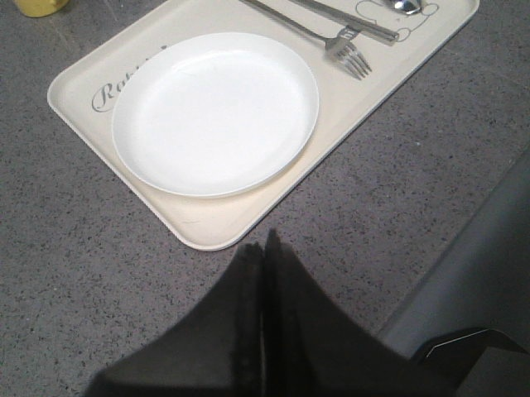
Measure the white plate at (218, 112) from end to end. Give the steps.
Actual size ~ 18.3 cm
Edge pixels: (112, 132), (318, 97)
Size in pixels = sqrt((318 - 112)**2 + (132 - 97)**2) = 209 px
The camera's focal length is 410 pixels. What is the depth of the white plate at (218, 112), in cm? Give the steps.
Distance = focal length * actual size / size in pixels = 410 * 18.3 / 209 = 35.9 cm
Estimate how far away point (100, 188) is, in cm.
35.2
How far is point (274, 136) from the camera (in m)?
0.353
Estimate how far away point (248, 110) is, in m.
0.372
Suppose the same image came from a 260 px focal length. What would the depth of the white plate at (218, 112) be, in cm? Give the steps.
Distance = focal length * actual size / size in pixels = 260 * 18.3 / 209 = 22.8 cm
